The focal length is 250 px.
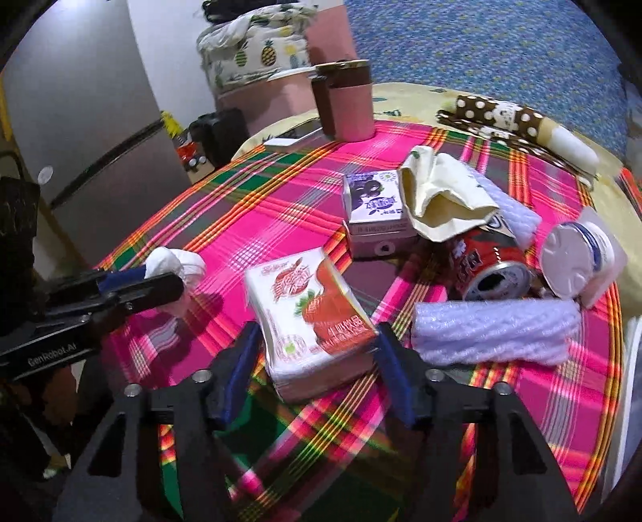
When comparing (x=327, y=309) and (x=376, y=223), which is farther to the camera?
(x=376, y=223)

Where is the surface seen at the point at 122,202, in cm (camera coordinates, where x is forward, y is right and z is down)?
(57.2, -58.6, -19.6)

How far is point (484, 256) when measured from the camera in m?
0.11

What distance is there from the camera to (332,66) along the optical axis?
0.27 meters

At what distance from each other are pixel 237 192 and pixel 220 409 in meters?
0.29

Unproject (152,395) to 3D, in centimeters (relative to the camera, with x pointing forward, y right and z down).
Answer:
(6.4, -5.6, 4.5)

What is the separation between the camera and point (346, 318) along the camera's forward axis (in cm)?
10.9

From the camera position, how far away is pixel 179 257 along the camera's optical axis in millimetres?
141

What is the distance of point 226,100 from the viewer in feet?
3.27

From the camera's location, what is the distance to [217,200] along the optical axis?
0.985 feet

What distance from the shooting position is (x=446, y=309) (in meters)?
0.11

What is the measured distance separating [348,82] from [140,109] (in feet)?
2.18

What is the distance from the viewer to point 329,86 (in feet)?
0.90

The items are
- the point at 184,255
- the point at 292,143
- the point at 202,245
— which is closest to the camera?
the point at 184,255

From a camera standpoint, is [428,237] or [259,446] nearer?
[259,446]

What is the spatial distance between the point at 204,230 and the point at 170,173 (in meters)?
0.61

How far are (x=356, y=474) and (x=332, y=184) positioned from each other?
0.26m
